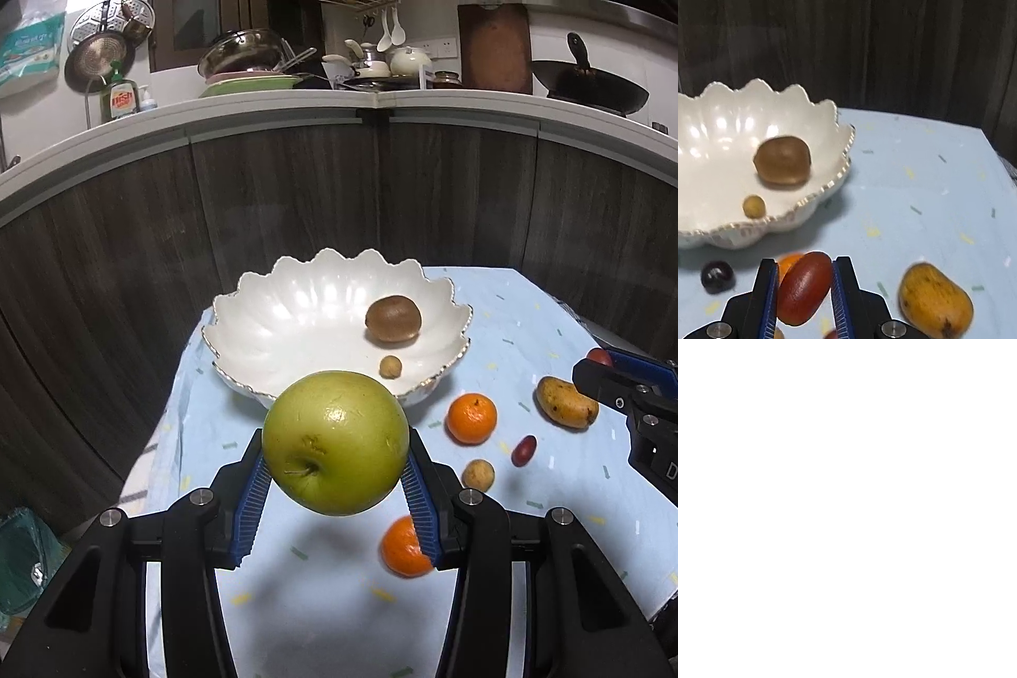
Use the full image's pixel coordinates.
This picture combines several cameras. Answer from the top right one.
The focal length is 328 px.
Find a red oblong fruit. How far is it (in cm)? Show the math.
Location: (805, 287)
Edges: (785, 276), (823, 300)
Size in the image = √((823 − 785)² + (300 − 276)²) = 45 px
Actual size ≈ 1.6 cm
Depth = focal length × actual size ÷ size in the image = 328 × 1.6 ÷ 45 = 11.7 cm
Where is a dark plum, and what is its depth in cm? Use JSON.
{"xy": [717, 276], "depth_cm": 26.1}
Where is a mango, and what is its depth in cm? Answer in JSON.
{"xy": [935, 302], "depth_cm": 21.7}
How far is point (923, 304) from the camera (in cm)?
22.0
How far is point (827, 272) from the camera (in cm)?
11.4
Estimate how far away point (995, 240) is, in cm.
29.8
